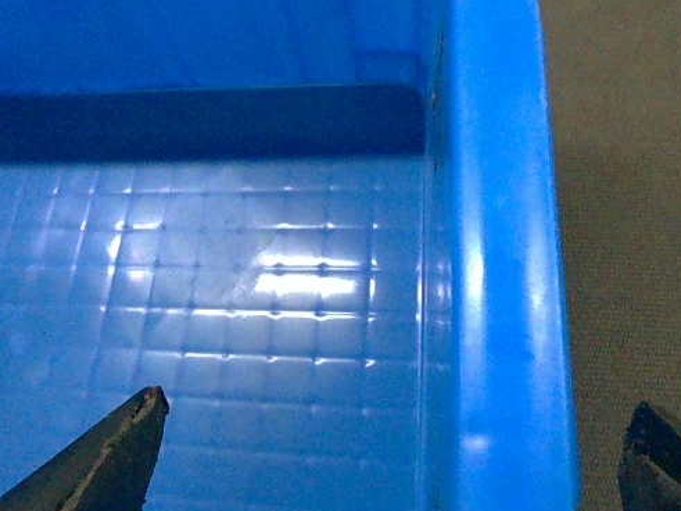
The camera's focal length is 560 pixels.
<question>Looking down the gripper's axis, how far ahead of the tips is the small blue bin at column 233, row 171 (cm)? Leave out the unit.</question>
<answer>19.3</answer>
<question>Tell me if the small blue bin at column 233, row 171 is further right than the fingers. Write 1 for yes and 0 for no.</question>
<answer>0</answer>
